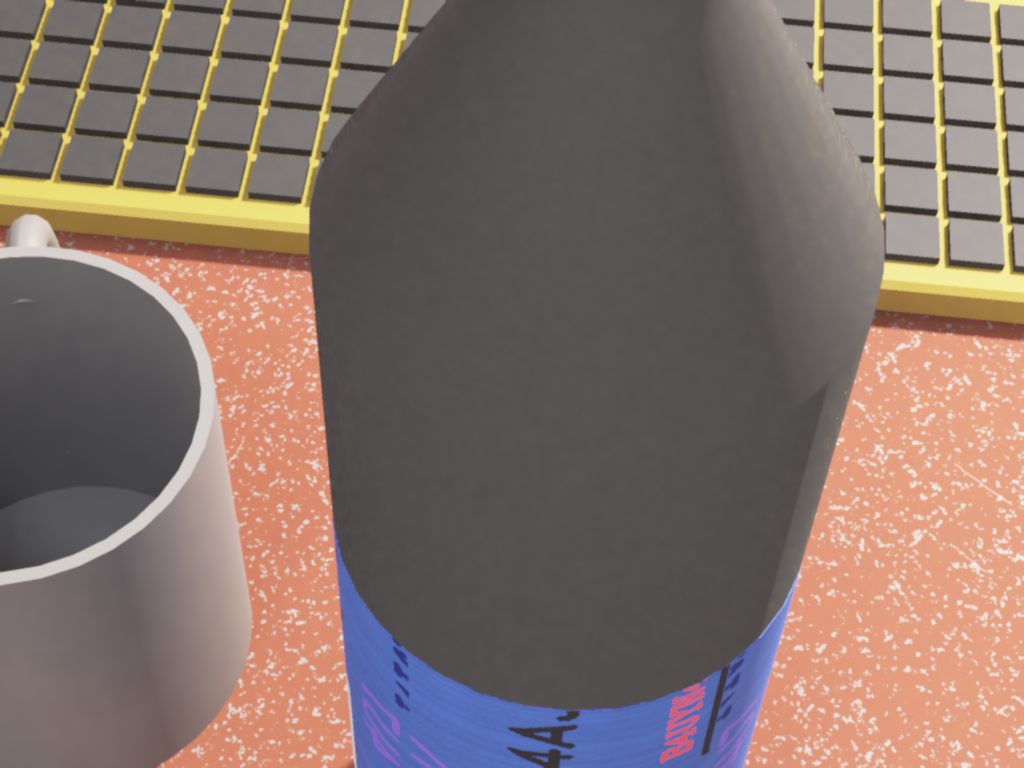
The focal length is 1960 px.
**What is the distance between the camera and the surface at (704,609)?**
31.8 centimetres.

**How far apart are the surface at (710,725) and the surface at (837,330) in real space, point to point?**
10.6 centimetres.

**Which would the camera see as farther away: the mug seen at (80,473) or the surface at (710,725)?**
The mug seen at (80,473).

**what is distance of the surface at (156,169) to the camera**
58.9 centimetres.

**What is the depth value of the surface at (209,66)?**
61.9 centimetres.

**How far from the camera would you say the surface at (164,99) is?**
60.6 centimetres.

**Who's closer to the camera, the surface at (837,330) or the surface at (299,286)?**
The surface at (837,330).

